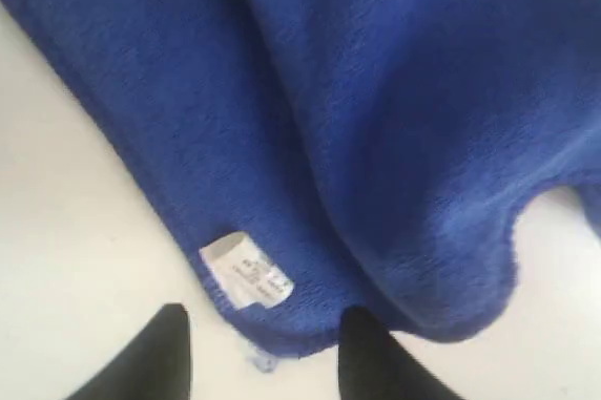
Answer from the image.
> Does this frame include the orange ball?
No
